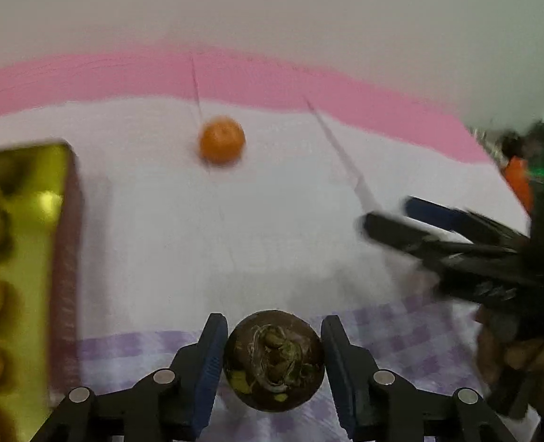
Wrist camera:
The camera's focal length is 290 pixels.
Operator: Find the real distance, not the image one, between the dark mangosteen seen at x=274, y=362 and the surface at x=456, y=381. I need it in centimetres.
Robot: 19.0 centimetres.
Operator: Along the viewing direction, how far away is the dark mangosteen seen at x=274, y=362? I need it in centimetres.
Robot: 9.0 centimetres.
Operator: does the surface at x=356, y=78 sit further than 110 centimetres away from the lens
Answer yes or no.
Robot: No.
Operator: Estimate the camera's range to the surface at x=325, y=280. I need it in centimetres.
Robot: 20.1 centimetres.
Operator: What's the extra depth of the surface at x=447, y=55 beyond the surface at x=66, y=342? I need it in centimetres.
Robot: 34.9 centimetres.
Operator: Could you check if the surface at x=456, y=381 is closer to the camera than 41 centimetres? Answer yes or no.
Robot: Yes.
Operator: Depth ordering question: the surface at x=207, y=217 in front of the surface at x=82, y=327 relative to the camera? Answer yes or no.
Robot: No.
